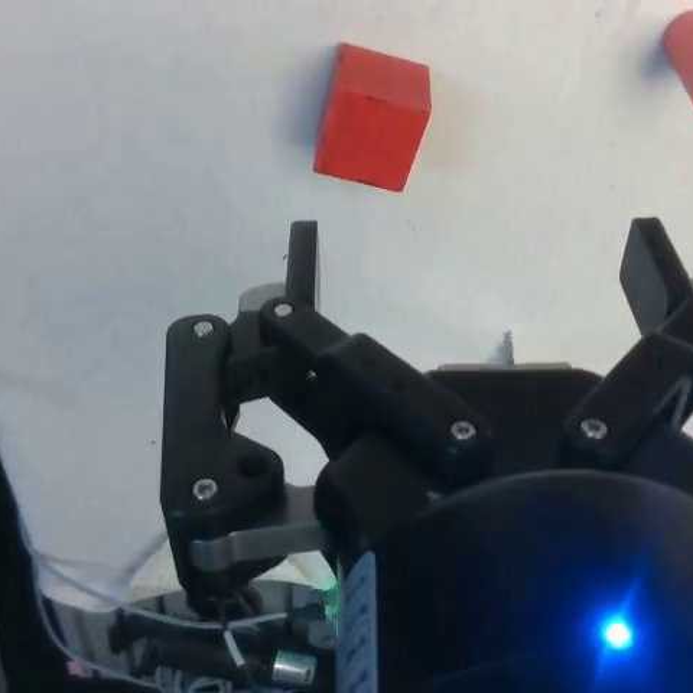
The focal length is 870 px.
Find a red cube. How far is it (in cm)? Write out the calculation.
Location: (378, 107)
Endpoints: (360, 181), (390, 56)
Size in the image = sqrt((390 - 360)^2 + (181 - 56)^2) = 129 px
Actual size ≈ 6.6 cm
Distance = focal length * actual size / size in the image = 870 * 6.6 / 129 = 44.5 cm
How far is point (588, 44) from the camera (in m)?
0.456
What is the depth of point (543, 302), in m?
0.575
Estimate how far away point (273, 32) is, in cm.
45.6
